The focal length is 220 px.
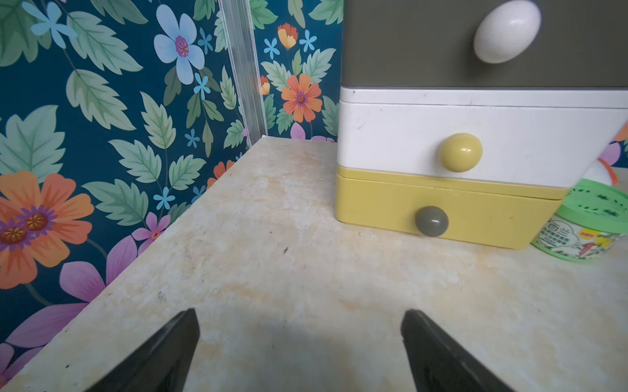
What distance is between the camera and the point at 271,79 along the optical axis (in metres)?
0.481

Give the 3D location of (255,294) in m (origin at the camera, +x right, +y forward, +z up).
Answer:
(-0.047, 0.215, -0.089)

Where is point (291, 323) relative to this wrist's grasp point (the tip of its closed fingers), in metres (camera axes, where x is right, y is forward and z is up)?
(-0.011, 0.097, -0.053)

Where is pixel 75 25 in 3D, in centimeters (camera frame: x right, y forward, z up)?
(-23.5, 22.5, 16.6)

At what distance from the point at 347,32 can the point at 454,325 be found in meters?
0.239

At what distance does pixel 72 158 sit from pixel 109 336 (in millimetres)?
182

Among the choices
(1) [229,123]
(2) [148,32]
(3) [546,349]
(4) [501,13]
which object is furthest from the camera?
(1) [229,123]

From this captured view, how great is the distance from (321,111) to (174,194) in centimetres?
32.9

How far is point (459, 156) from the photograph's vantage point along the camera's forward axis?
0.171 m

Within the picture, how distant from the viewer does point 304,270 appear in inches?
9.08

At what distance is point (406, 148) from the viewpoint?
0.649ft

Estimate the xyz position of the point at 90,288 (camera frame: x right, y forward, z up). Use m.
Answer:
(-0.255, 0.261, -0.102)

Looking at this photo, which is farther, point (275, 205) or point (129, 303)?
point (275, 205)

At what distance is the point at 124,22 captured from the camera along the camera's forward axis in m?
0.264

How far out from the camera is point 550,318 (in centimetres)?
18.3

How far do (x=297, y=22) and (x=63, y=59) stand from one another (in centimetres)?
34.1

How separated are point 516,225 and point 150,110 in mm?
460

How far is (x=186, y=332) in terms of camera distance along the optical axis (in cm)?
9.0

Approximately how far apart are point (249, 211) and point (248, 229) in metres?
0.034

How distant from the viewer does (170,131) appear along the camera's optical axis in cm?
34.7

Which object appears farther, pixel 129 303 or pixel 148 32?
pixel 148 32

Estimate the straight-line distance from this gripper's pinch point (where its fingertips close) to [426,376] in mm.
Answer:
50

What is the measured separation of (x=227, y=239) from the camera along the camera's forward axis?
271 millimetres

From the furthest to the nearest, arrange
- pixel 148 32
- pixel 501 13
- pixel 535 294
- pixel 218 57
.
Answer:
pixel 218 57 → pixel 148 32 → pixel 535 294 → pixel 501 13

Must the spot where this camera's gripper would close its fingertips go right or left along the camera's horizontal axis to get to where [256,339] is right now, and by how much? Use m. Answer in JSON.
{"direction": "left", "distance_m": 0.039}

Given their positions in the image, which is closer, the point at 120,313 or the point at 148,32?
the point at 120,313

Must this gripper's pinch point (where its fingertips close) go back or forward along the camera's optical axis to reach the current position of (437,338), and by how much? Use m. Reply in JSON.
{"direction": "back", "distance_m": 0.020}
